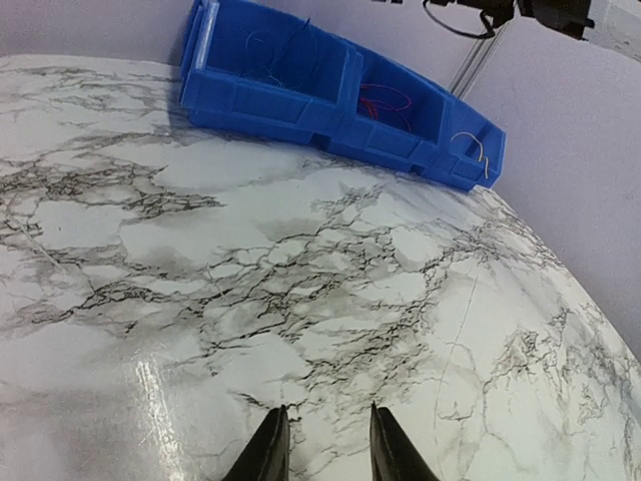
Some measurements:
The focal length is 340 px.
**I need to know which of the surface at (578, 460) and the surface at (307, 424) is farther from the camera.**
the surface at (578, 460)

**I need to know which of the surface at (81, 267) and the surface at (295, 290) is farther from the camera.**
the surface at (295, 290)

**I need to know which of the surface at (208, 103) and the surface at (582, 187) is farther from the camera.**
the surface at (582, 187)

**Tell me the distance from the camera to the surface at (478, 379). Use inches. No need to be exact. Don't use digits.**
eight inches

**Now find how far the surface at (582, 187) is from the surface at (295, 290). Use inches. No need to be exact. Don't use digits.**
twenty-four inches

